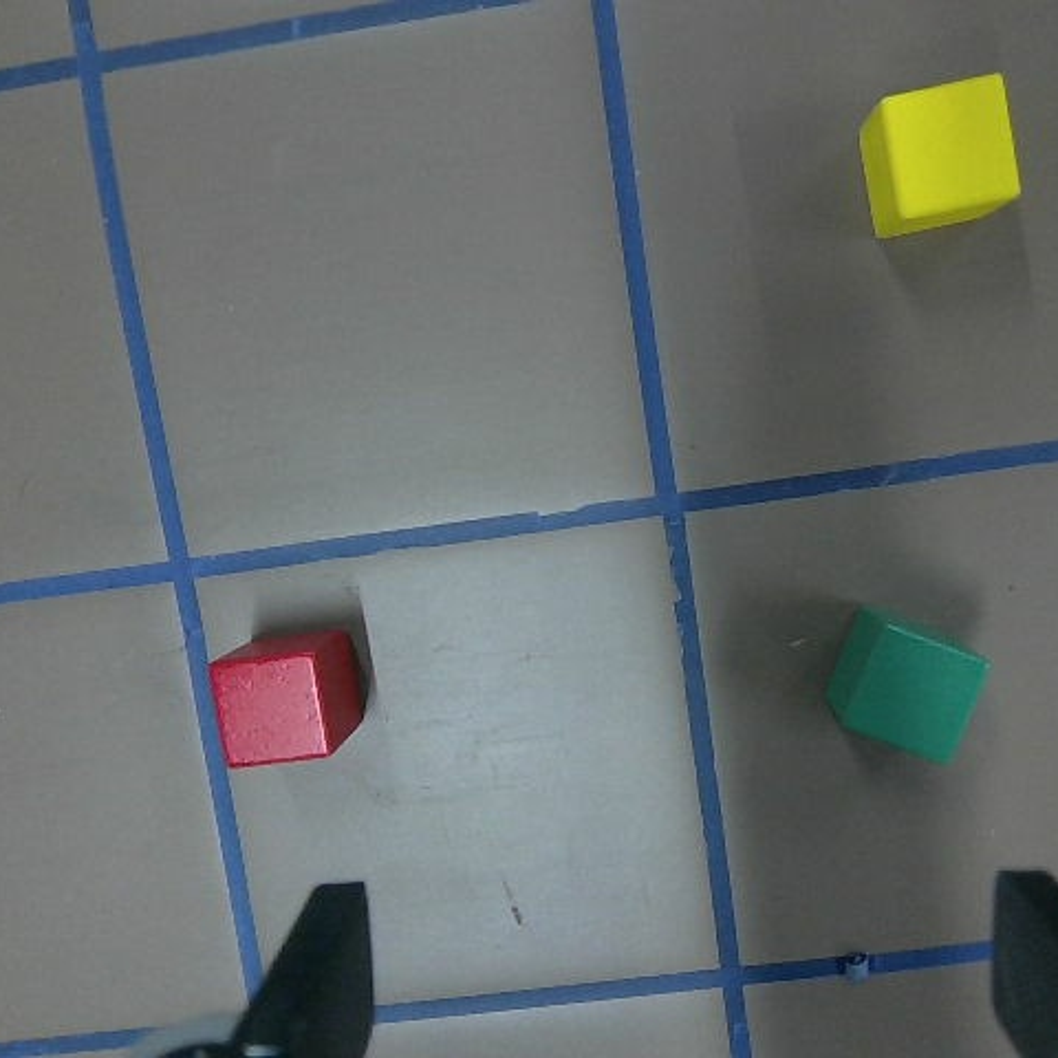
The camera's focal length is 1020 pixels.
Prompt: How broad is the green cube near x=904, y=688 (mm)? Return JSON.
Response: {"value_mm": 61}

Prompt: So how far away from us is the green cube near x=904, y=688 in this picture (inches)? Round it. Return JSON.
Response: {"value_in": 18}

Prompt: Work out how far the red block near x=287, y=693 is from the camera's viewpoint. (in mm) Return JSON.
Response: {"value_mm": 455}

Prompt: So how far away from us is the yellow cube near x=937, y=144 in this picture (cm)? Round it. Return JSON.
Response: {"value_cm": 42}

